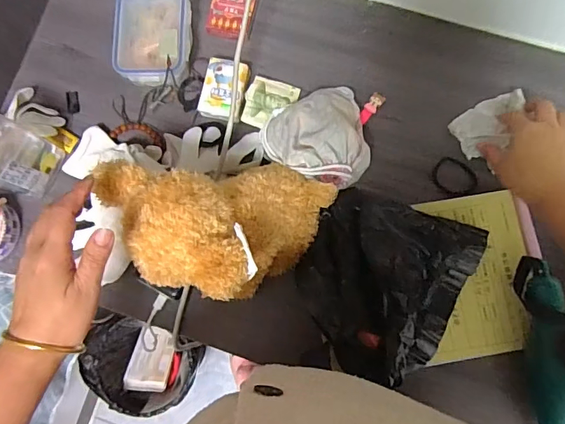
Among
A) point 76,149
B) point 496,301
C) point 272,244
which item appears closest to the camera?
point 272,244

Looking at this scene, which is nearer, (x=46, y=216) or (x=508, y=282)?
(x=46, y=216)

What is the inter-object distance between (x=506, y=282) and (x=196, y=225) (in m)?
0.386

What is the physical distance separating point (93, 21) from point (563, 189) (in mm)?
639

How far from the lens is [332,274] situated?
1.761 ft

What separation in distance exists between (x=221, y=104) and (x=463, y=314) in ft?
1.305

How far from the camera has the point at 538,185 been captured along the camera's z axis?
0.450 meters

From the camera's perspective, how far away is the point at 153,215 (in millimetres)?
388

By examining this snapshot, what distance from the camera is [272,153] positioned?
1.828 ft

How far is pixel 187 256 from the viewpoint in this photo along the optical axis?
0.394 metres

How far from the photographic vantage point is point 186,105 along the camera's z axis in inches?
24.32

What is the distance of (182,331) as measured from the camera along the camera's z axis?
558mm

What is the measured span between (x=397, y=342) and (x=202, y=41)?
1.556 feet

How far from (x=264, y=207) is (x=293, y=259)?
10.5 cm

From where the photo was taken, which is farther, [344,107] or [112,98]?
[112,98]

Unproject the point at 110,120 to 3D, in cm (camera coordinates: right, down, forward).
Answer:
(-23.6, -12.6, 61.6)

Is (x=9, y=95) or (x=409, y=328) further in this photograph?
(x=9, y=95)

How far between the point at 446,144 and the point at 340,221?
17.5 cm

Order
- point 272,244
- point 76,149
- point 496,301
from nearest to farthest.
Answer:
1. point 272,244
2. point 496,301
3. point 76,149

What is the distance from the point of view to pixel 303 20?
0.635 metres

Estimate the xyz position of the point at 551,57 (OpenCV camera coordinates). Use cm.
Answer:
(35.8, -20.6, 59.9)

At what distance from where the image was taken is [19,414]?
0.322 metres

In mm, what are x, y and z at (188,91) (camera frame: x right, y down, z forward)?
(-129, -165, 614)
